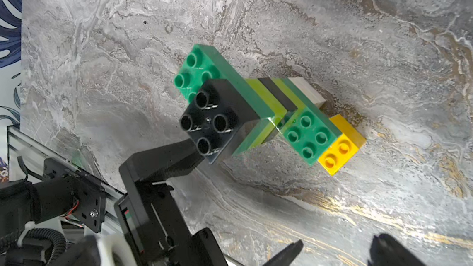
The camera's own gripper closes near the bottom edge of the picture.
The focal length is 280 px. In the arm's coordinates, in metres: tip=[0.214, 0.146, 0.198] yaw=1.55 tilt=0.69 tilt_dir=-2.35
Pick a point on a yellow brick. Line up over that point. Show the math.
Yellow brick: pixel (346, 146)
Spot straight below the gripper: (332, 163)
Error right in the image: about 0.009 m
Error up in the image: about 0.012 m
Image right, in the arm's axes = (cos(yaw), sin(yaw)) = (cos(1.55), sin(1.55)) = (0.021, 1.000)
Image up, in the arm's axes = (-sin(yaw), cos(yaw)) = (-1.000, 0.021)
Move = error right * image right + error up * image up = 0.009 * (0.021, 1.000) + 0.012 * (-1.000, 0.021) = (-0.012, 0.009) m
New position = tip + move = (0.214, 0.146) + (-0.012, 0.009) = (0.202, 0.155) m
Length of the move = sqrt((-0.012)^2 + 0.009^2) = 0.015 m
Lined up already (within 0.02 m)? 0.015 < 0.02, so yes
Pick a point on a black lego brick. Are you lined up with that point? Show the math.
Black lego brick: pixel (219, 118)
Spot straight below the gripper: (332, 163)
Error right in the image: about -0.035 m
Error up in the image: about 0.037 m
Image right, in the arm's axes = (cos(yaw), sin(yaw)) = (cos(1.55), sin(1.55)) = (0.021, 1.000)
Image up, in the arm's axes = (-sin(yaw), cos(yaw)) = (-1.000, 0.021)
Move = error right * image right + error up * image up = -0.035 * (0.021, 1.000) + 0.037 * (-1.000, 0.021) = (-0.038, -0.034) m
New position = tip + move = (0.214, 0.146) + (-0.038, -0.034) = (0.176, 0.112) m
Length of the move = sqrt((-0.038)^2 + (-0.034)^2) = 0.051 m
Lined up (within 0.02 m)? 0.051 >= 0.02, so no
